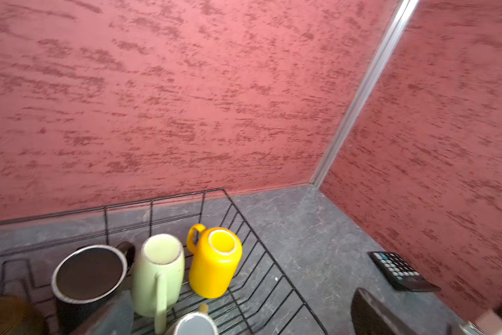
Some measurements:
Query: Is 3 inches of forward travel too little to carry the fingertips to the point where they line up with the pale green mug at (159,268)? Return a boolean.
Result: true
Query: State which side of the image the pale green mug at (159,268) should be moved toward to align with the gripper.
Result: right
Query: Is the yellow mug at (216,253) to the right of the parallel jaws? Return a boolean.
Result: false
